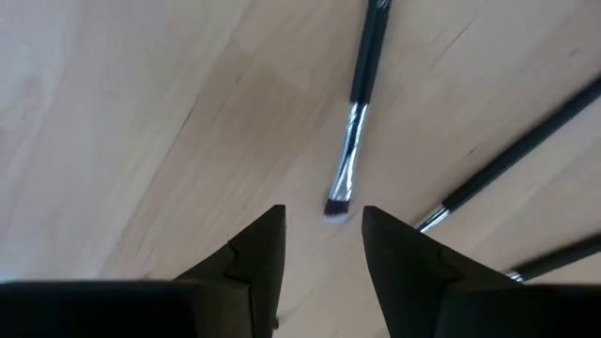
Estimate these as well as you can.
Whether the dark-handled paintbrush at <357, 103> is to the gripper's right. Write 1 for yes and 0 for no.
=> 1
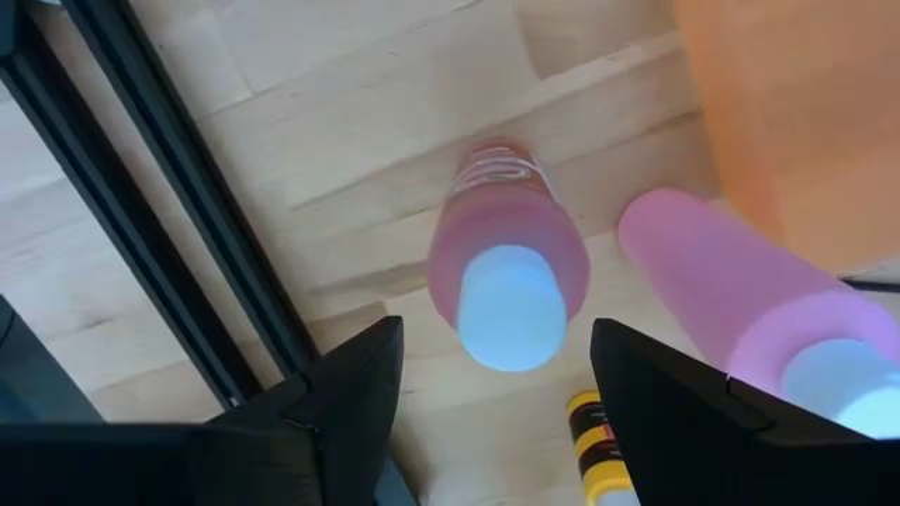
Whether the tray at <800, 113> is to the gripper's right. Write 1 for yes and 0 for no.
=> 1
